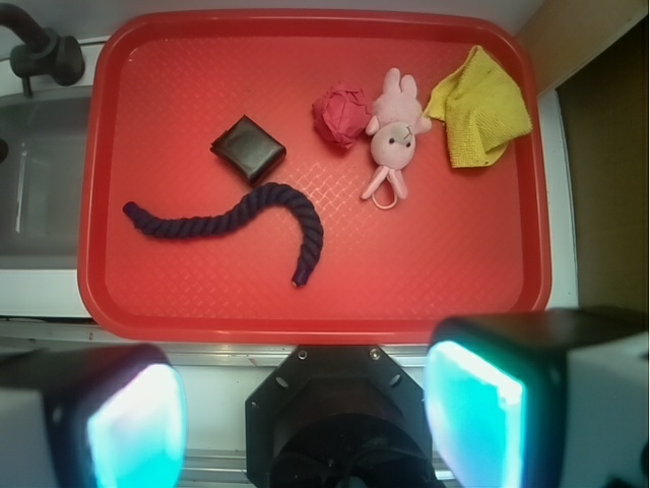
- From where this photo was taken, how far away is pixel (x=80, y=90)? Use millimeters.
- About 309 mm.
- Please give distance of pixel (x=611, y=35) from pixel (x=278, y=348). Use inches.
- Estimated: 13.9 in.
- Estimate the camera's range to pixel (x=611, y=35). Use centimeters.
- 20.7 cm.
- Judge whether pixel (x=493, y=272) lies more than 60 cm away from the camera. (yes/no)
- No
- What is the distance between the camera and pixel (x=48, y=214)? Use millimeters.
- That's 300 mm.
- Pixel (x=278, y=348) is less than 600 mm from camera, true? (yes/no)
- Yes
